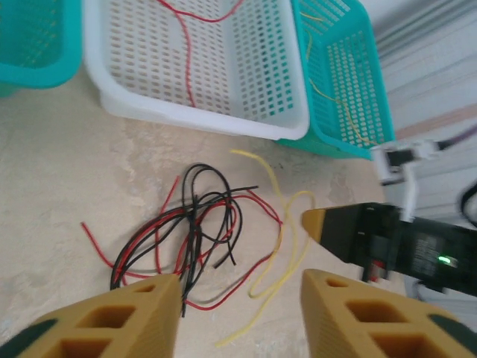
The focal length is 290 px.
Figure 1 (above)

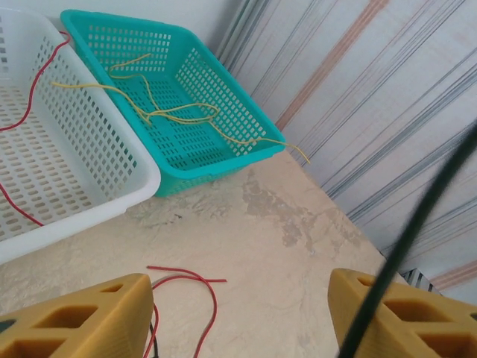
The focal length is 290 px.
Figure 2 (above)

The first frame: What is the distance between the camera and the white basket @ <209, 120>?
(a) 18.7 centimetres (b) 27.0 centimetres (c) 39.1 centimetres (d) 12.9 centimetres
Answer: b
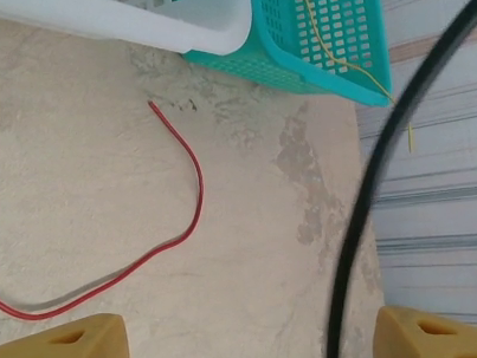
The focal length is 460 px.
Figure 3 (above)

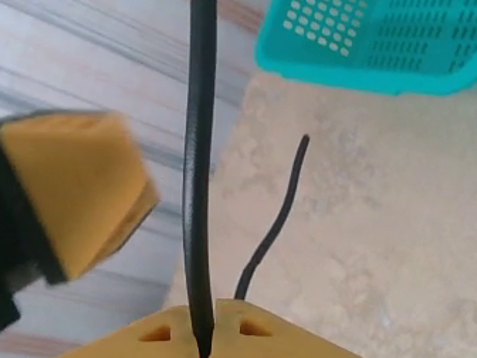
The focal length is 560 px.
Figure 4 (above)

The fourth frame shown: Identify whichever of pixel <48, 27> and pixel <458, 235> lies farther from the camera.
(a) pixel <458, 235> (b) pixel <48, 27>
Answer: b
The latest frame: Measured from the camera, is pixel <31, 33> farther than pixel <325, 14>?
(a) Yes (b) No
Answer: a
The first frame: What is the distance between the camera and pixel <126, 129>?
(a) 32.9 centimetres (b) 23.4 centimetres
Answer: a
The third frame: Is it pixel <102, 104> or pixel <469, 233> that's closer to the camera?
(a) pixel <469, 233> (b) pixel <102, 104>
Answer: b
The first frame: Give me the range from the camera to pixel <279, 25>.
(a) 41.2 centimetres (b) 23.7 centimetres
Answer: a
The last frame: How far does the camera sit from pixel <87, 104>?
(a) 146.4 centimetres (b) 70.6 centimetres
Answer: b
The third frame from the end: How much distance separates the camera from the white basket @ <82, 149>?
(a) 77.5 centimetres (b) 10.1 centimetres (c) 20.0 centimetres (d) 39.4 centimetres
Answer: d
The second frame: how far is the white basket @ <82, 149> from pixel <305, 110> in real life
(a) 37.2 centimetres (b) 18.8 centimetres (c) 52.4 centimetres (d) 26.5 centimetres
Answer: c
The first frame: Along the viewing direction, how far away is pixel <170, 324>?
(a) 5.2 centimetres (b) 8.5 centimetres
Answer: b
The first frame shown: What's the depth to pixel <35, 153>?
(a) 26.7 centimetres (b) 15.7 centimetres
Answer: a
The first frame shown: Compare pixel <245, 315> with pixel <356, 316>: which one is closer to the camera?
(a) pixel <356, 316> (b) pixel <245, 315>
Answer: a
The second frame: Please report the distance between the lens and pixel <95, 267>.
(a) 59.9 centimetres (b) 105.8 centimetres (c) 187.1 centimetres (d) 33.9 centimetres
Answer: d
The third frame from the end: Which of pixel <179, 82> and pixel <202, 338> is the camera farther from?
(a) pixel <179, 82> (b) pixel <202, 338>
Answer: a
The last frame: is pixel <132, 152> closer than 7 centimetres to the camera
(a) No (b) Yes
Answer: a
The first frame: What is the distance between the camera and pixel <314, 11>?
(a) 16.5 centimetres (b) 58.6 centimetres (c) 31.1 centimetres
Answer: b
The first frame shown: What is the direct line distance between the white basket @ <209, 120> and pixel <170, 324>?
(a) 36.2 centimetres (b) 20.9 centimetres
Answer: b
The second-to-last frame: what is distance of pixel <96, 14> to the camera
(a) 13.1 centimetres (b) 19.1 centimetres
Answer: b
